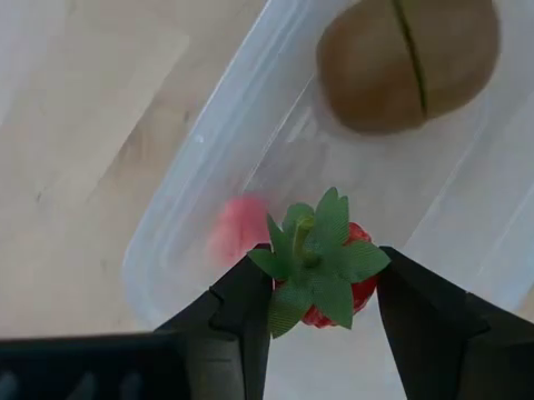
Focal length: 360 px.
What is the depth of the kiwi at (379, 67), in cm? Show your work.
Real size: about 6.2 cm
Endpoints: (317, 67), (494, 67)
Size in pixels = 494 - 317 = 177 px
Depth = focal length * real size / size in pixels = 360 * 6.2 / 177 = 12.6 cm
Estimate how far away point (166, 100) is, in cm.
15.6
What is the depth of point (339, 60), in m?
0.122
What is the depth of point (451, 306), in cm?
6.8
